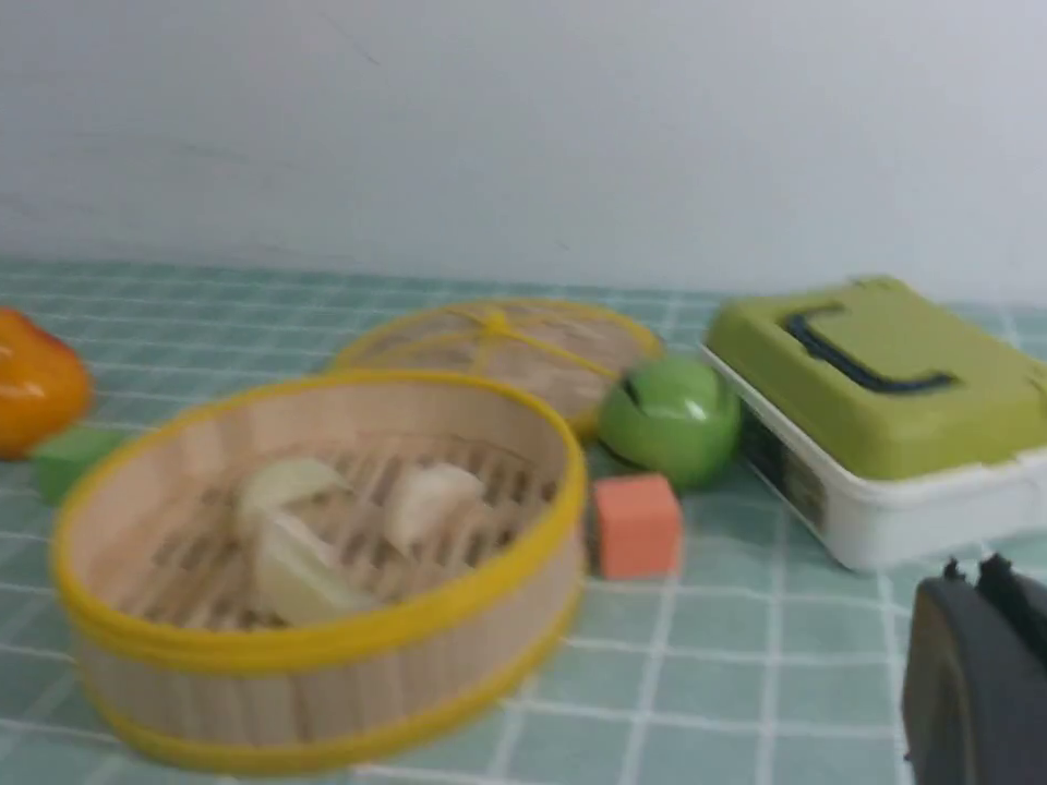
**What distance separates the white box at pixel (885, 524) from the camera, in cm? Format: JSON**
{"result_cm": 42.7}

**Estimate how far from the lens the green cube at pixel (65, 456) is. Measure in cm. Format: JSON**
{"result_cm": 52.0}

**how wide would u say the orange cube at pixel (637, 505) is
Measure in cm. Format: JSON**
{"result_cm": 3.8}

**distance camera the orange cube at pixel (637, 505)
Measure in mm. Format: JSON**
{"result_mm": 443}

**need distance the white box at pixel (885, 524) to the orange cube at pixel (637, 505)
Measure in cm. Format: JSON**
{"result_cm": 10.7}

